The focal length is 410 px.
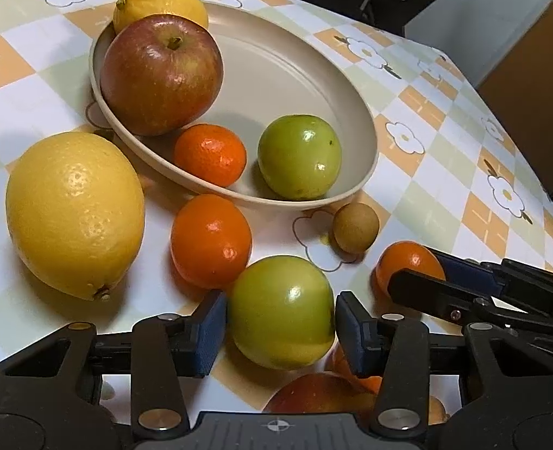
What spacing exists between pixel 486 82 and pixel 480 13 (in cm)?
60.6

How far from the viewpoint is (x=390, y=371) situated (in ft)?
0.258

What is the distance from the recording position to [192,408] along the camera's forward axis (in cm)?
15.0

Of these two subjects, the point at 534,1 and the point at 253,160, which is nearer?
the point at 253,160

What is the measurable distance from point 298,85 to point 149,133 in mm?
150

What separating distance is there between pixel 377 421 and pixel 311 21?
1.450ft

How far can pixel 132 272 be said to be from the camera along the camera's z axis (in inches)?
6.77

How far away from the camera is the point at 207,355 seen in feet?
0.366

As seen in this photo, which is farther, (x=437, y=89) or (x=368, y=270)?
(x=437, y=89)

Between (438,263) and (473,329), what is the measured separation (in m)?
0.130

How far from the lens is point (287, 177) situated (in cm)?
20.7

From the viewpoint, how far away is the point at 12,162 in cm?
17.0

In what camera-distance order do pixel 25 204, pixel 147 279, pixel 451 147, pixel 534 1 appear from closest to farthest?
pixel 25 204 < pixel 147 279 < pixel 451 147 < pixel 534 1

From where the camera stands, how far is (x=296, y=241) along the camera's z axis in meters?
0.225

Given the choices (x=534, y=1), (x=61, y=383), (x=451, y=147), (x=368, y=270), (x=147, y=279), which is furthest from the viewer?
(x=534, y=1)

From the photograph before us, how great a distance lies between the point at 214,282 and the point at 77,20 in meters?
0.227

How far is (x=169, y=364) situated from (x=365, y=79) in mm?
361

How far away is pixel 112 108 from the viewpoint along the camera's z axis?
7.18 inches

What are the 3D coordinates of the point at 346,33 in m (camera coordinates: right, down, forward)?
(0.083, -0.226, 0.440)

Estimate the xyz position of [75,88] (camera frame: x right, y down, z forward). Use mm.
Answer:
(-122, -80, 214)

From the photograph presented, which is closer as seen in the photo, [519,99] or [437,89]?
[437,89]

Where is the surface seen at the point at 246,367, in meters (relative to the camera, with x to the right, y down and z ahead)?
(-0.013, 0.063, 0.172)

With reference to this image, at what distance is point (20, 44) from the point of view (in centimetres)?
21.2
